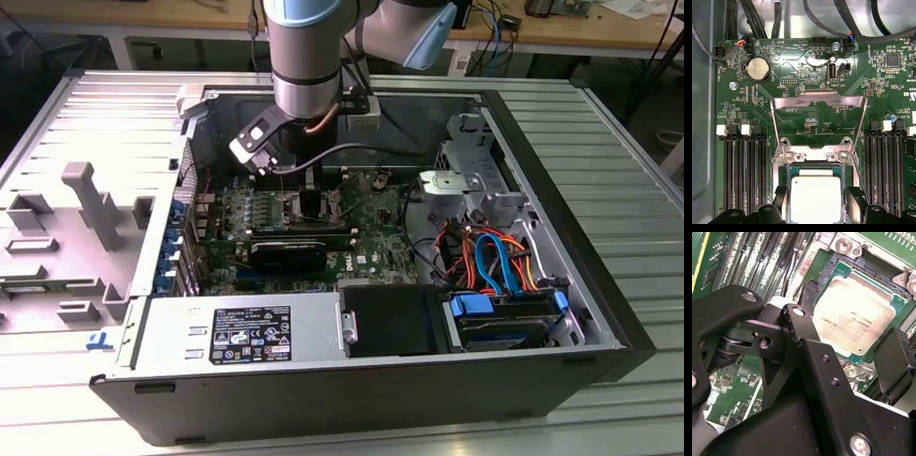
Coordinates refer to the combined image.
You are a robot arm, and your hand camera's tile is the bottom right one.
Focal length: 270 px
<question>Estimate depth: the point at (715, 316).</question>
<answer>9.0 centimetres</answer>
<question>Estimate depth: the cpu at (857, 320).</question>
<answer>15.1 centimetres</answer>
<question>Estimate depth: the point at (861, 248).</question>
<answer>13.3 centimetres</answer>
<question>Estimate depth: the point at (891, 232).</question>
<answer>12.9 centimetres</answer>
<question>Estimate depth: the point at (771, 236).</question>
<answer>13.6 centimetres</answer>
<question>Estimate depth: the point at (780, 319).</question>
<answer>11.8 centimetres</answer>
